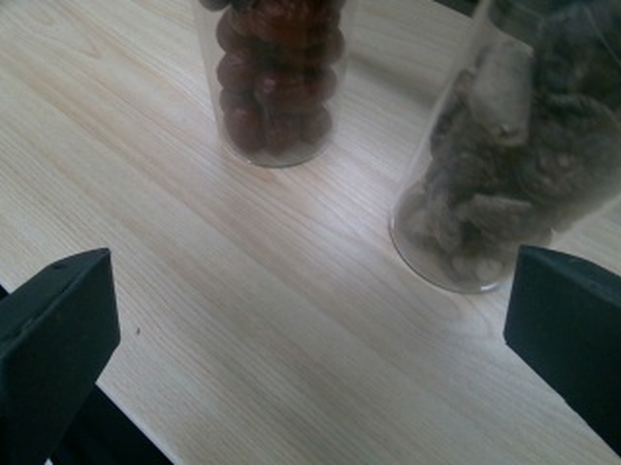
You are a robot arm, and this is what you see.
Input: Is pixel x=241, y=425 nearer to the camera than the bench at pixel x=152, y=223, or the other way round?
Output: pixel x=241, y=425
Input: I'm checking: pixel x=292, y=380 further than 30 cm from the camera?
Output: No
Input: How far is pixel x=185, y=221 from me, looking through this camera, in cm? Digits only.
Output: 19.1
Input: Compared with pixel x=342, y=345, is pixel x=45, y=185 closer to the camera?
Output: No
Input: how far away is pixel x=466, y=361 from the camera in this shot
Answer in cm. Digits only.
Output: 17.0
